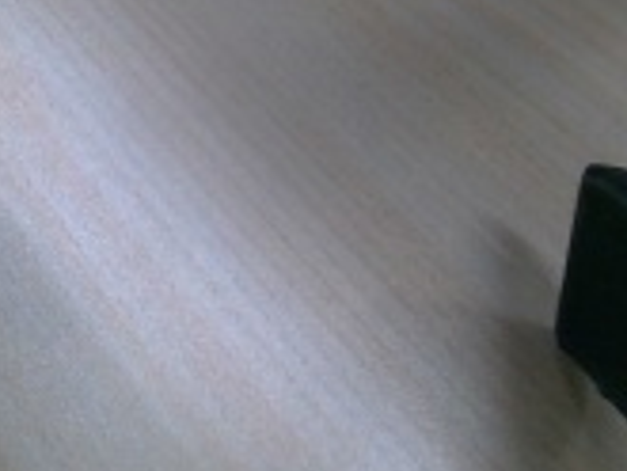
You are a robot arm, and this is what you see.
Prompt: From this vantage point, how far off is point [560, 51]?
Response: 0.128 m

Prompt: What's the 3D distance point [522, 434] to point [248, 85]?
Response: 0.057 m

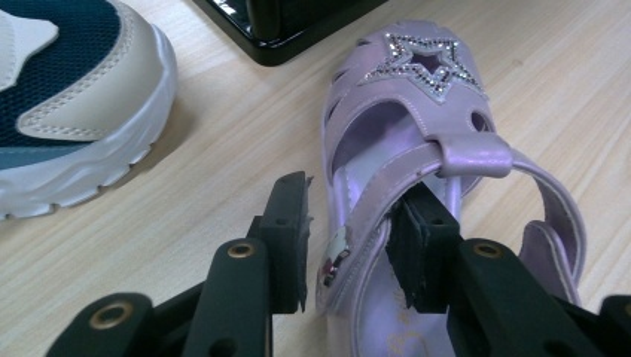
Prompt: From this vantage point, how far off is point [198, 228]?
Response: 0.143 m

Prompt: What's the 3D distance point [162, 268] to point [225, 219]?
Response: 0.032 m

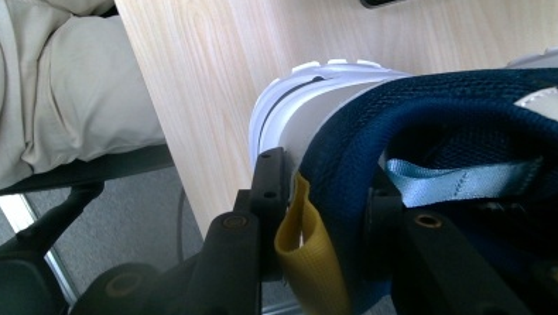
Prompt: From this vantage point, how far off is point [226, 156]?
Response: 0.340 m

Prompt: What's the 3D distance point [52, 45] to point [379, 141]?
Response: 0.465 m

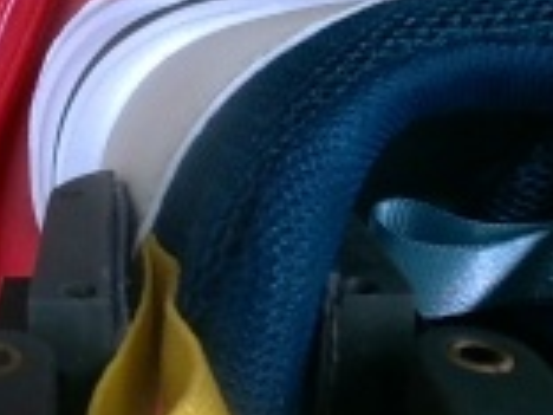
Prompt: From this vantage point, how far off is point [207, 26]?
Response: 0.139 m

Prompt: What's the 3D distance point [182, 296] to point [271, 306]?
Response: 0.010 m

